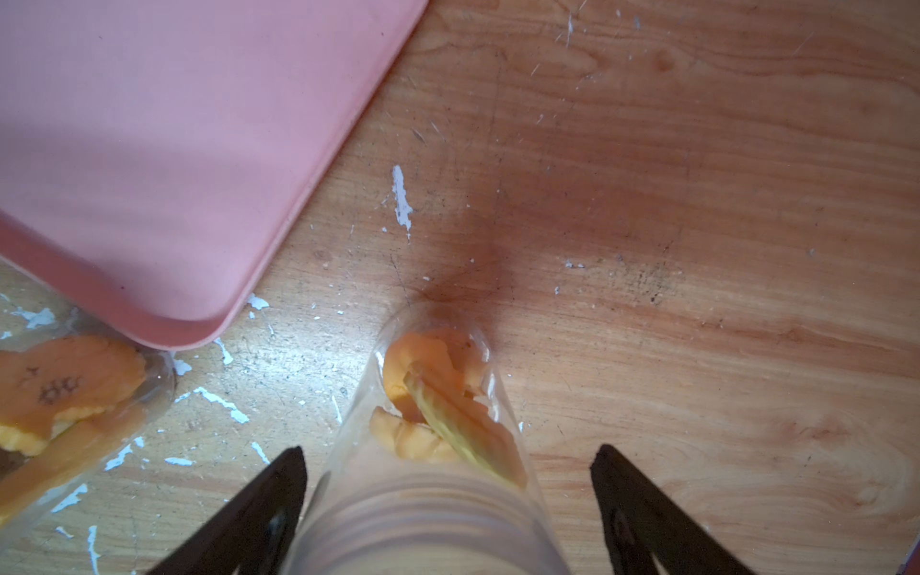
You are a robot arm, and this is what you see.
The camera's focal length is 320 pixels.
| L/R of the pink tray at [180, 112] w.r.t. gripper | left |
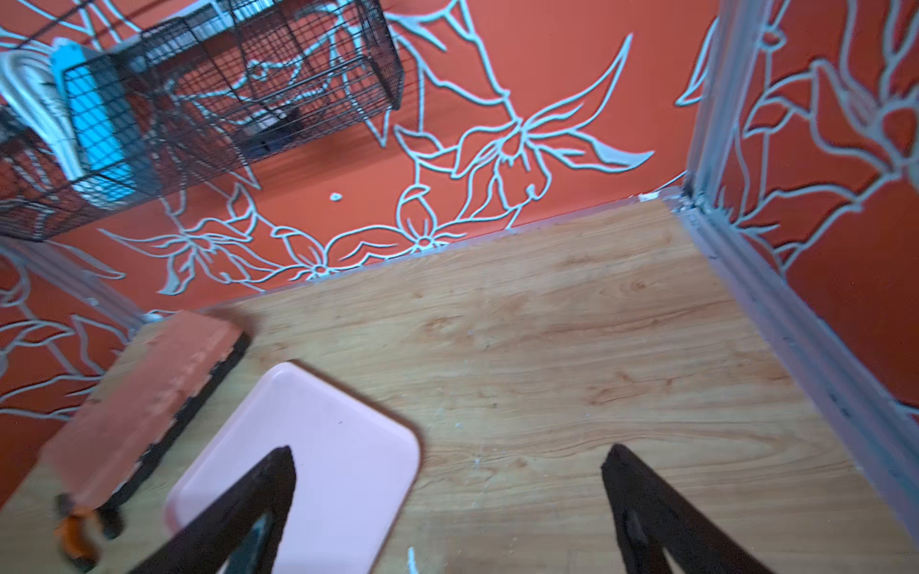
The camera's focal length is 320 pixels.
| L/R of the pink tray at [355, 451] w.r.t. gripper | left |
